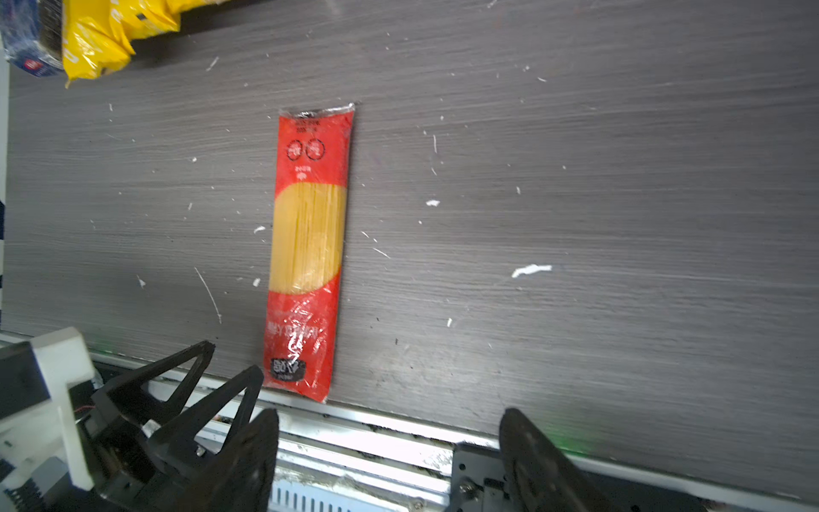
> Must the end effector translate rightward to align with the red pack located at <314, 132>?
No
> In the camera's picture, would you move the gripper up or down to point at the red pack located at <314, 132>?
Up, as the camera sees it.
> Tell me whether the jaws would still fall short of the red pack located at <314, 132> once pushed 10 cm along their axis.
Yes
